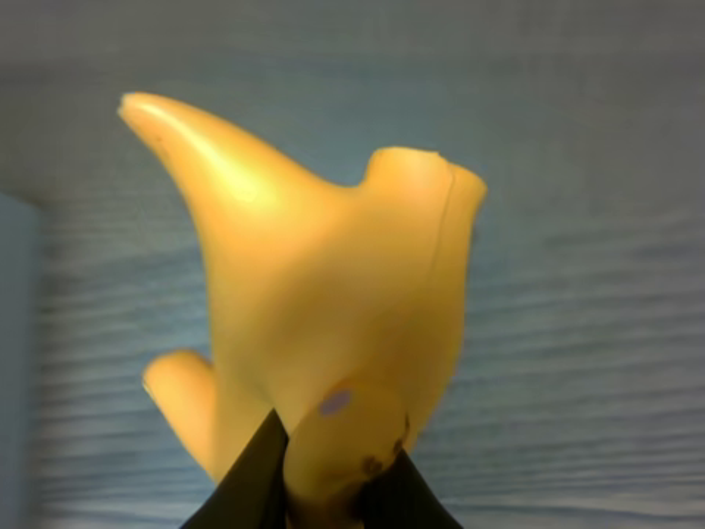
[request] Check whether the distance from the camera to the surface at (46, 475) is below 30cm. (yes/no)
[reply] yes
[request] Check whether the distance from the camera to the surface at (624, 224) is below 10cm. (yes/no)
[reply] no
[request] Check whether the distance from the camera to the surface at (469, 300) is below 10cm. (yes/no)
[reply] no
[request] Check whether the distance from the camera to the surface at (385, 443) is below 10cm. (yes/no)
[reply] yes
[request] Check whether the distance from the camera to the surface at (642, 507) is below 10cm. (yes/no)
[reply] no
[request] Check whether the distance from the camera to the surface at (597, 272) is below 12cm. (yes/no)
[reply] no
